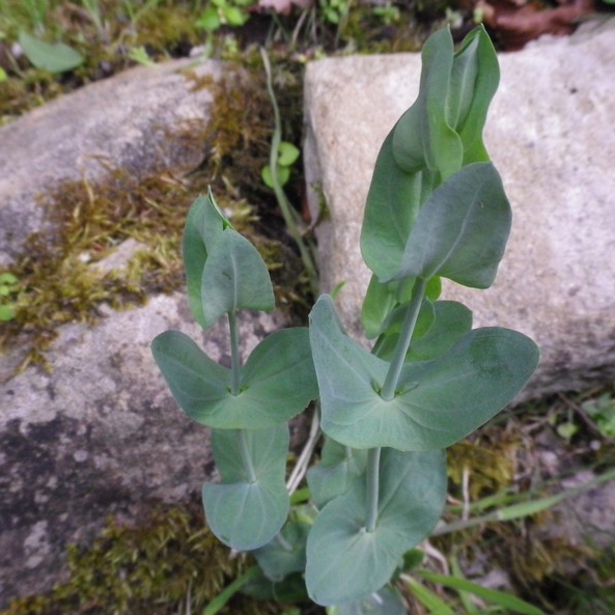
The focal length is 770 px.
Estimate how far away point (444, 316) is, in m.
0.222
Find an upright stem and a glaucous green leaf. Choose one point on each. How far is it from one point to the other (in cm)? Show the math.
Upright stem: pixel (403, 340), depth ≈ 19.7 cm
Glaucous green leaf: pixel (420, 387), depth ≈ 21.0 cm
Offset across the image ≈ 1.5 cm
Depth offset = 21.0 - 19.7 = 1.3 cm
Straight-line distance = sqrt(offset across the image^2 + depth offset^2) = sqrt(1.5^2 + 1.3^2) = 2.0 cm
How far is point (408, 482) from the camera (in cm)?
25.8
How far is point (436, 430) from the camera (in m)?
0.201
